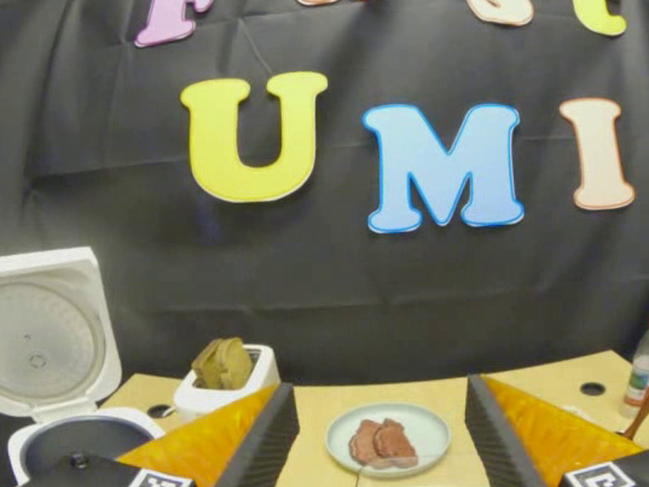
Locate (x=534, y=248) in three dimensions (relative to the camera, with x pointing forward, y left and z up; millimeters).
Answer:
(814, -494, -20)

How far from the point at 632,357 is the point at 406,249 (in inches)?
27.79

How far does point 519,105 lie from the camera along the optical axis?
0.764 m

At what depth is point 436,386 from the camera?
80.2cm

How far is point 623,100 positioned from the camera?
66.3cm

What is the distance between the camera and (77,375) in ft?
1.479

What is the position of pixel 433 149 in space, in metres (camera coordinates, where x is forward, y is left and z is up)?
(0.809, -0.240, 0.238)

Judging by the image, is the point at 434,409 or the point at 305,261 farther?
the point at 305,261

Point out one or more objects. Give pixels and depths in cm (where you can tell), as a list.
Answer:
- bottle (648, 361): 46.9 cm
- rice cooker (45, 376)

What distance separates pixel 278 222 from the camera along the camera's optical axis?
0.879 meters

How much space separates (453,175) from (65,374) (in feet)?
2.808

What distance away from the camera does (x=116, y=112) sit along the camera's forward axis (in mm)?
885

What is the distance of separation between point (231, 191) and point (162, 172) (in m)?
0.195

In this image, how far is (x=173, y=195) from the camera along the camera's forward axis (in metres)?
0.891

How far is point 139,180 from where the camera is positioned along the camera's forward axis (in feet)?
2.931

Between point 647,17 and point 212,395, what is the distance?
1391mm

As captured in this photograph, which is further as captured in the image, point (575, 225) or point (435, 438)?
point (575, 225)

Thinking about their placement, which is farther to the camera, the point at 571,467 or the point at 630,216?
the point at 630,216
